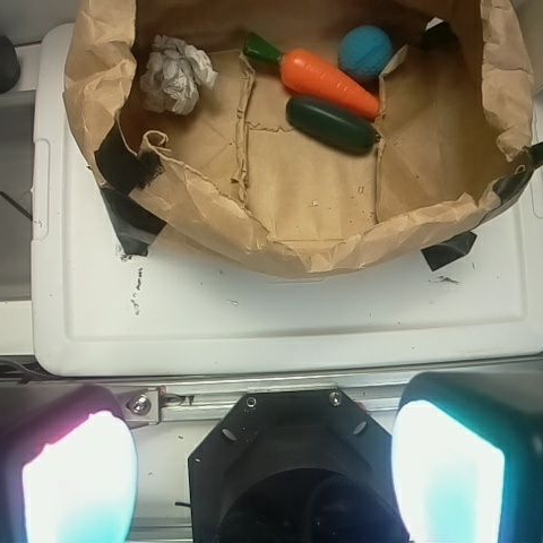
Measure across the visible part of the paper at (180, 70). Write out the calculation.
Actual span: about 5.1 cm
Endpoints: (165, 111), (191, 44)
Span in the image = sqrt((191 - 165)^2 + (111 - 44)^2) = 72 px
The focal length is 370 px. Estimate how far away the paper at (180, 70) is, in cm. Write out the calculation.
Depth = focal length * actual span / span in the image = 370 * 5.1 / 72 = 26.2 cm
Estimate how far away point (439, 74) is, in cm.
28.0
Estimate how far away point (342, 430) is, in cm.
25.9
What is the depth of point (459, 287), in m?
0.286
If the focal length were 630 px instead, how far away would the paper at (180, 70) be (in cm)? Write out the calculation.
Depth = focal length * actual span / span in the image = 630 * 5.1 / 72 = 44.6 cm
